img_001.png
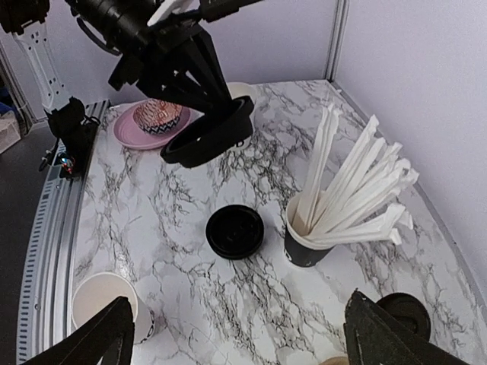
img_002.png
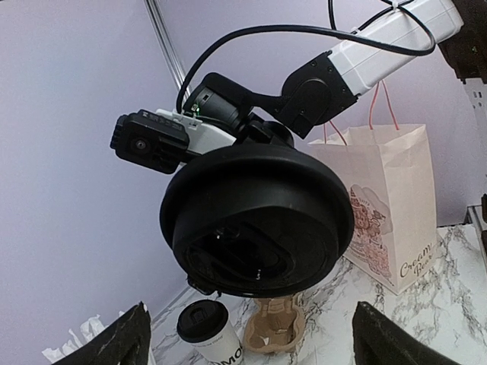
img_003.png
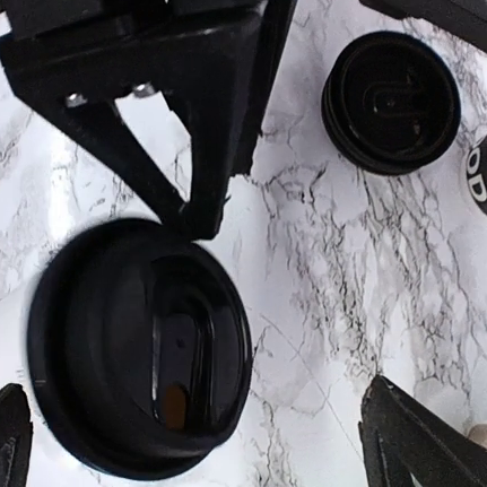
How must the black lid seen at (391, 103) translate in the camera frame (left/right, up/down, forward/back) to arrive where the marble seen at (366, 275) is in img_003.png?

left 14 millimeters, down 112 millimeters, forward 14 millimeters

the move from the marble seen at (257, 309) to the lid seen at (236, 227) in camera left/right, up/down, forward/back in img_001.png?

left 31 millimeters, up 115 millimeters, forward 52 millimeters

